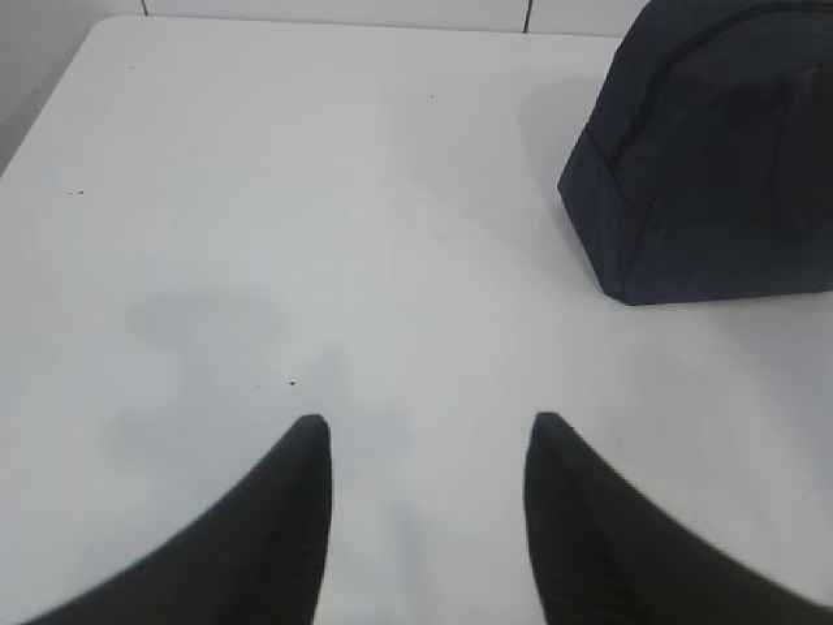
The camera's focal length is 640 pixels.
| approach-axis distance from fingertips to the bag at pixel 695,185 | 0.302 m |
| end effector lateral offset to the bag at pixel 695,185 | 0.170 m to the right |
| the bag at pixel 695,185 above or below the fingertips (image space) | above |
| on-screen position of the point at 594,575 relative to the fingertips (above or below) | below |
